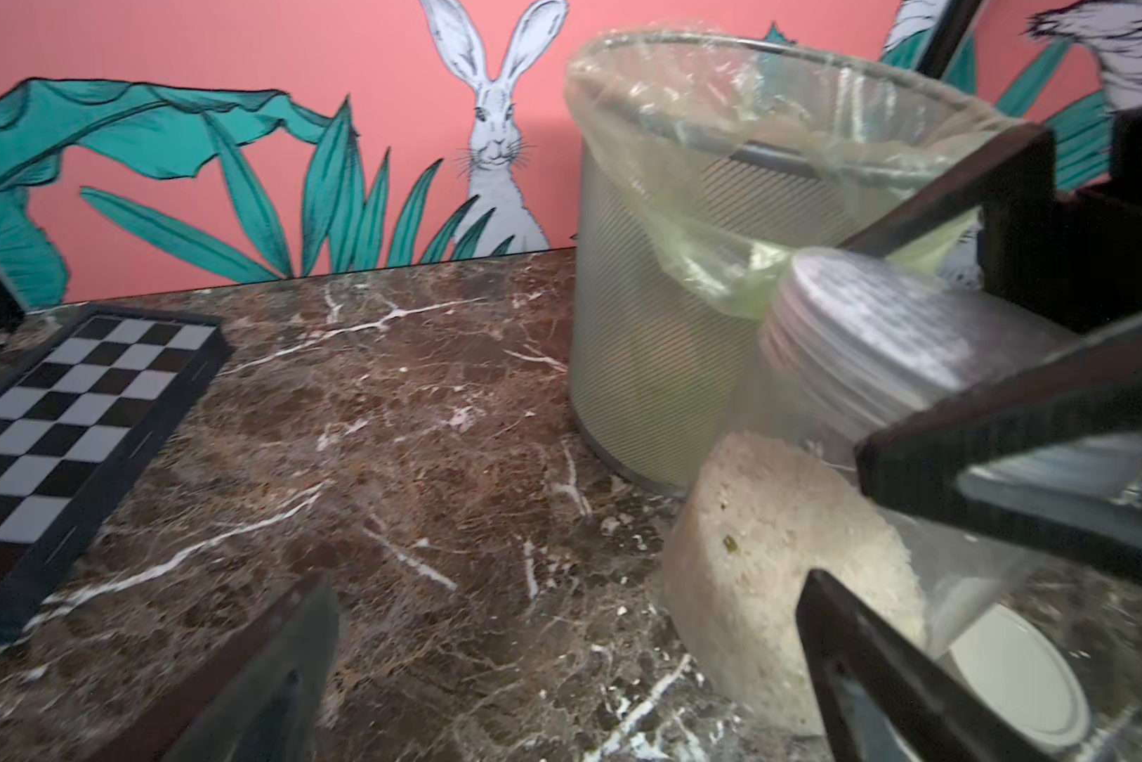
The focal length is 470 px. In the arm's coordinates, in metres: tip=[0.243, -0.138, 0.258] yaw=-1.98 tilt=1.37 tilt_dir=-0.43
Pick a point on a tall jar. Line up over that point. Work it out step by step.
Tall jar: at (871, 341)
Where the gripper would land: below the image
Offset right in the image ≈ 0.060 m
Offset up in the image ≈ 0.032 m
Image right, in the arm's axes = (cos(yaw), sin(yaw)) = (cos(-1.98), sin(-1.98)) = (-0.398, -0.917)
Image up, in the arm's axes = (-sin(yaw), cos(yaw)) = (0.917, -0.398)
Move = offset right × image right + offset up × image up = 0.060 × (-0.398, -0.917) + 0.032 × (0.917, -0.398) = (0.005, -0.068) m
Target = tip + move = (0.243, -0.138) + (0.005, -0.068) = (0.248, -0.206) m
Distance to move = √(0.005² + (-0.068)²) = 0.068 m
Lined up before the move (within 0.02 m)? 0.068 ≥ 0.02, so no
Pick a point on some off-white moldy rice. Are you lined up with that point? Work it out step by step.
Off-white moldy rice: at (772, 520)
Where the gripper would land: below the image
Offset right in the image ≈ 0.068 m
Offset up in the image ≈ 0.035 m
Image right, in the arm's axes = (cos(yaw), sin(yaw)) = (cos(-1.98), sin(-1.98)) = (-0.398, -0.917)
Image up, in the arm's axes = (-sin(yaw), cos(yaw)) = (0.917, -0.398)
Move = offset right × image right + offset up × image up = 0.068 × (-0.398, -0.917) + 0.035 × (0.917, -0.398) = (0.005, -0.076) m
Target = tip + move = (0.243, -0.138) + (0.005, -0.076) = (0.248, -0.214) m
Distance to move = √(0.005² + (-0.076)²) = 0.076 m
Lined up (within 0.02 m)? 0.076 ≥ 0.02, so no
